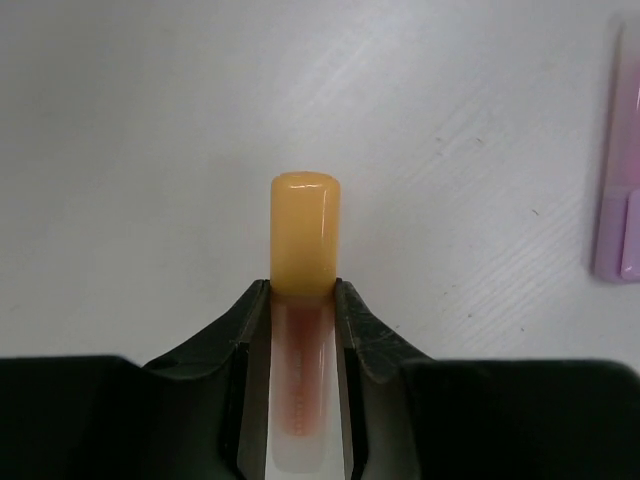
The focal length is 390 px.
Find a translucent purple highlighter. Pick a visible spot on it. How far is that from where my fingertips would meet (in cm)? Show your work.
Where the fingertips would meet: at (307, 288), depth ≈ 14.9 cm
Translucent purple highlighter: at (618, 235), depth ≈ 17.1 cm
Ahead = object depth - fingertip depth = 17.1 - 14.9 = 2.2 cm
Right of the fingertips ≈ 13.6 cm
Down from the fingertips ≈ -2.1 cm
Total distance = √(ahead² + right² + down²) = √(2.2² + 13.6² + (-2.1)²) = 13.9 cm
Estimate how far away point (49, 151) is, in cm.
19.2
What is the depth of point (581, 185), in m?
0.177
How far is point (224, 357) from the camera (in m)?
0.076
